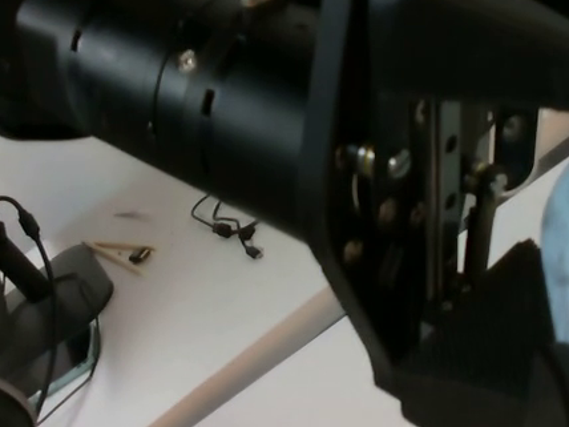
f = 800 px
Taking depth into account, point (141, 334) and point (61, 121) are 0.599 m apart.
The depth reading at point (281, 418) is 0.585 m.
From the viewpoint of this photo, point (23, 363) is 0.835 m away.
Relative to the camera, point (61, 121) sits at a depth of 0.237 m.
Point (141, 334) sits 0.813 m from the camera.
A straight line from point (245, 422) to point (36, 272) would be 0.411 m long.
